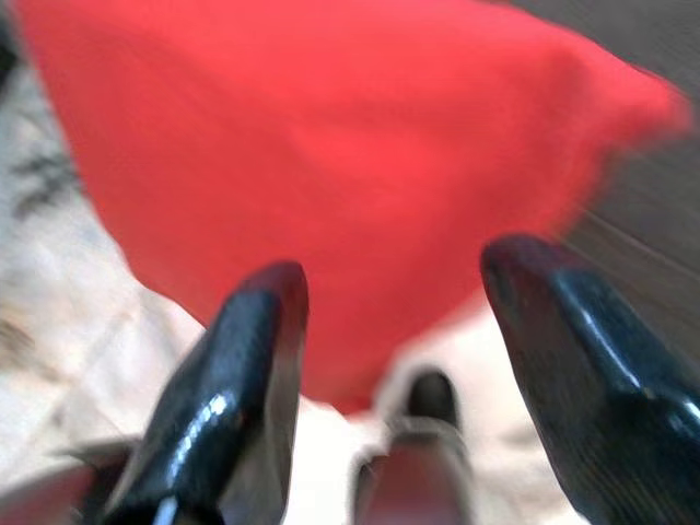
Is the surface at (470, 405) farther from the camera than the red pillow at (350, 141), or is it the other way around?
the surface at (470, 405)
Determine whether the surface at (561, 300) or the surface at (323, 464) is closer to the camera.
the surface at (561, 300)
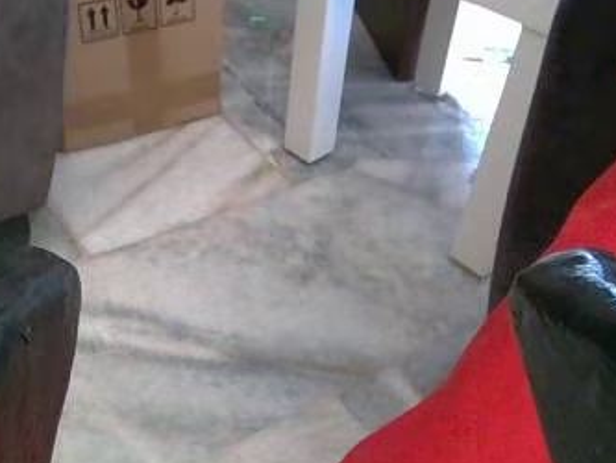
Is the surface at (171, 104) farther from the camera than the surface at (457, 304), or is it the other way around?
the surface at (171, 104)
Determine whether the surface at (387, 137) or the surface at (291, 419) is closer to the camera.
the surface at (291, 419)
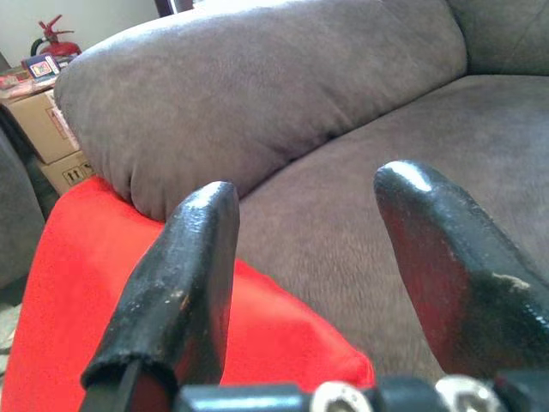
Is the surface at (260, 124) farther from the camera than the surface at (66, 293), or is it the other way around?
the surface at (260, 124)
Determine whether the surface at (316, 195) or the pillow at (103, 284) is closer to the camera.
the pillow at (103, 284)
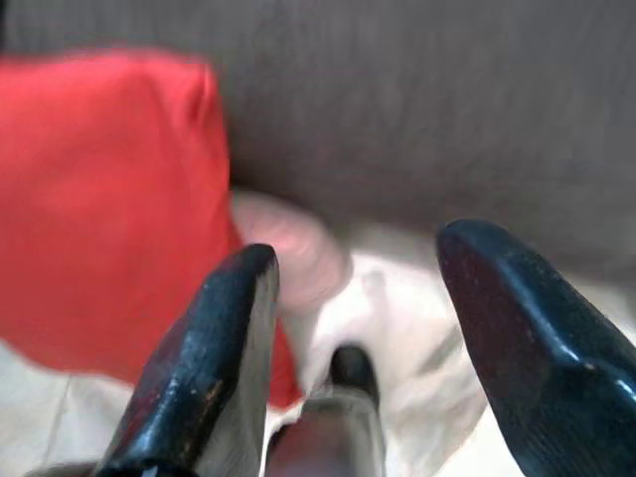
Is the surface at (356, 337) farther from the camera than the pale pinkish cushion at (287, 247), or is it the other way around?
the surface at (356, 337)
